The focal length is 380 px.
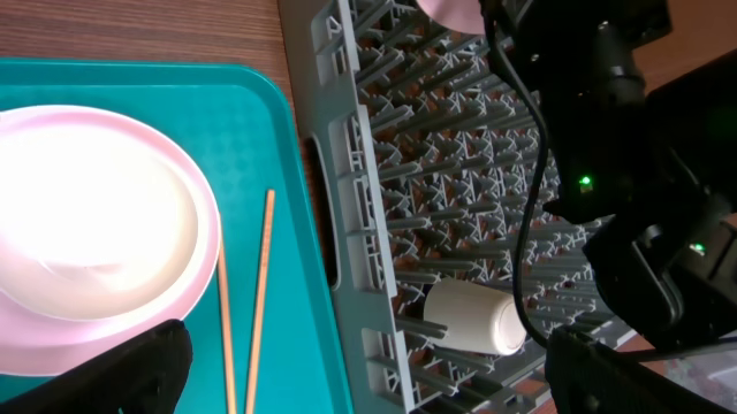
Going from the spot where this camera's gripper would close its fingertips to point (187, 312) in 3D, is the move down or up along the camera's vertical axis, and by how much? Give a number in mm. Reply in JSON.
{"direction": "down", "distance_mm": 48}

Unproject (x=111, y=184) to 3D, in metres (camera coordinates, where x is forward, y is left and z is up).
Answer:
(0.285, 0.198, 0.018)

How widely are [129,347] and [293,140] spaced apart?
0.304m

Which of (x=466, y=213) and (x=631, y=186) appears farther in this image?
(x=466, y=213)

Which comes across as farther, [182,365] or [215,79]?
[215,79]

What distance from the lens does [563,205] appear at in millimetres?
237

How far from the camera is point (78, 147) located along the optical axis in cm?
27.5

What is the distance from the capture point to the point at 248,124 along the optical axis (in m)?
0.354

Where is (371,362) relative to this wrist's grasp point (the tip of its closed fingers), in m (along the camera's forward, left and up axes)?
(0.245, -0.003, -0.108)

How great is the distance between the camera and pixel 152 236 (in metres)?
0.297

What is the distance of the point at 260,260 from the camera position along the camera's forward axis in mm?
346

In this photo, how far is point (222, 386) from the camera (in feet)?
1.046

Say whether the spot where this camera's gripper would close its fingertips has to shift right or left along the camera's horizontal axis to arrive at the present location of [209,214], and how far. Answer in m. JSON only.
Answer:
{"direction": "left", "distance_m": 0.132}

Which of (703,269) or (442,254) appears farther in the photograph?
(442,254)

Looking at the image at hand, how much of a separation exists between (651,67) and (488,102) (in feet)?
1.592

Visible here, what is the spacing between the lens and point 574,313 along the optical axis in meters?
0.549

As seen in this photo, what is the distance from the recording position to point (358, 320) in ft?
1.129

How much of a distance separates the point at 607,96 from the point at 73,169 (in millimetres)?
362

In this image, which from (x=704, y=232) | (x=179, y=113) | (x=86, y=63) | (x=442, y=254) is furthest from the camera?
(x=442, y=254)

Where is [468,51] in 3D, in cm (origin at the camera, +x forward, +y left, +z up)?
(51.1, -13.6, 21.5)

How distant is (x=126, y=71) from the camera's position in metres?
0.296

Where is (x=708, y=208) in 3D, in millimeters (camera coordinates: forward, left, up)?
(187, -172, -1)

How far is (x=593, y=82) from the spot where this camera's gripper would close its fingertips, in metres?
0.211

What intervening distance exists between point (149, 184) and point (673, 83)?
0.356 metres

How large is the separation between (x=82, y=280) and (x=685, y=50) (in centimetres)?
97.8

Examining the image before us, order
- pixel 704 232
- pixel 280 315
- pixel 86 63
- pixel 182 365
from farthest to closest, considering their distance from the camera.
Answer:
pixel 280 315 > pixel 86 63 > pixel 704 232 > pixel 182 365

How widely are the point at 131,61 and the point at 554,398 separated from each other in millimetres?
351
